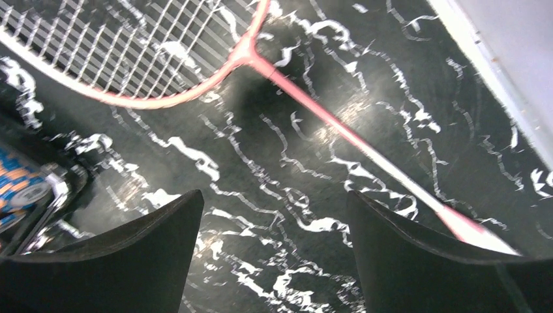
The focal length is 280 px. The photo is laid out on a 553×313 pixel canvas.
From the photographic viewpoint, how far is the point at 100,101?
0.718ft

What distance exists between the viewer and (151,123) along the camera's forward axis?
226mm

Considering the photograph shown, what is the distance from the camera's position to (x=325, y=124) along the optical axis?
0.742ft

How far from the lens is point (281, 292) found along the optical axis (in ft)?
0.97

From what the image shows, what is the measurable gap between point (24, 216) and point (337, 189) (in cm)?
25.4

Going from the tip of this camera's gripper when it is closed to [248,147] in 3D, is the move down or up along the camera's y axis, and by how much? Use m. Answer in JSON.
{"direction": "up", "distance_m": 0.030}

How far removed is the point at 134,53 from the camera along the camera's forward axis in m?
0.20

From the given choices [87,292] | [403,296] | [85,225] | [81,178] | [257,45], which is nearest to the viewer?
[87,292]

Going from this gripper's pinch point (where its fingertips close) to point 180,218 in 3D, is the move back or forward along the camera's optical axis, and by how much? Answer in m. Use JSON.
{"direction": "back", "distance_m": 0.033}

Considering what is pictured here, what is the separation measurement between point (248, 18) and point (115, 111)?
0.415 feet

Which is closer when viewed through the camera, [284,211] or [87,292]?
[87,292]

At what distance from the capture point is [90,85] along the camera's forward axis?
210 mm

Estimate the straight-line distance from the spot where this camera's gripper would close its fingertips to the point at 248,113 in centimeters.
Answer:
9.5

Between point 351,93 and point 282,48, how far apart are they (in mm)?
63

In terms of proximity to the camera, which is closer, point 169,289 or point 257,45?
point 169,289

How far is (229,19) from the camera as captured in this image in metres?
0.20

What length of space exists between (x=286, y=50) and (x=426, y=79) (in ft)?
0.36

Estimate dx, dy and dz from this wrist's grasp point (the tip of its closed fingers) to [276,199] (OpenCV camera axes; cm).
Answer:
(0.2, 1.6, 10.4)

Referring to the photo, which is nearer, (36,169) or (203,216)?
(36,169)

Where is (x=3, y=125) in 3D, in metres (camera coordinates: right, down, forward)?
(-0.205, -0.025, 0.209)

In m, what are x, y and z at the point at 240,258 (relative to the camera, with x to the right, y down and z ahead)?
(-0.036, 0.098, 0.278)

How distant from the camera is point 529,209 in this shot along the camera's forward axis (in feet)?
0.84

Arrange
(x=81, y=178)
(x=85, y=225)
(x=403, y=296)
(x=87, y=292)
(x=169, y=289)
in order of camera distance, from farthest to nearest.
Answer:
(x=85, y=225)
(x=81, y=178)
(x=169, y=289)
(x=403, y=296)
(x=87, y=292)

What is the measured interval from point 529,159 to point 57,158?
1.277ft

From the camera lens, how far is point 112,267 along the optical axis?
6.9 cm

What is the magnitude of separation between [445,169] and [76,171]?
30.6 cm

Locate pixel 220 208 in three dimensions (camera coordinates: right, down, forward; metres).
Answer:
(-0.051, 0.045, 0.256)
